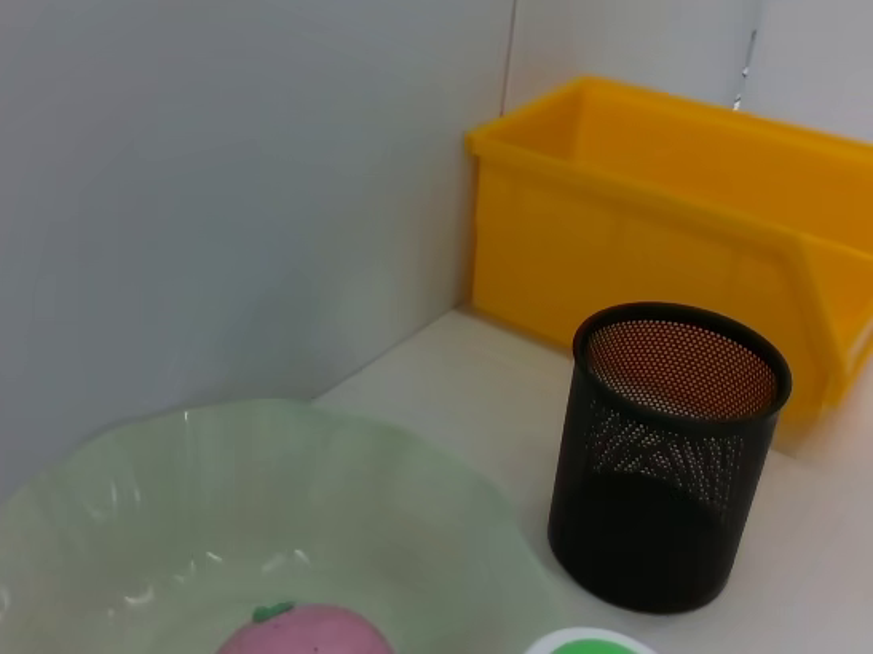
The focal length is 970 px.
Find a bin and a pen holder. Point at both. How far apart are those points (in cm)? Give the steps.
Bin: pixel (680, 208), depth ≈ 47.9 cm
Pen holder: pixel (674, 455), depth ≈ 36.6 cm
Gap in the image plane ≈ 10.8 cm
Depth gap = 47.9 - 36.6 = 11.3 cm
Distance = sqrt(gap in the image plane^2 + depth gap^2) = sqrt(10.8^2 + 11.3^2) = 15.6 cm
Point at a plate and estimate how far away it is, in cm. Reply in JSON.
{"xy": [171, 527], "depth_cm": 40.9}
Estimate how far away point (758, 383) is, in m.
0.398
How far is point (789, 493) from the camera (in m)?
0.475
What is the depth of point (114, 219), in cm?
37.4
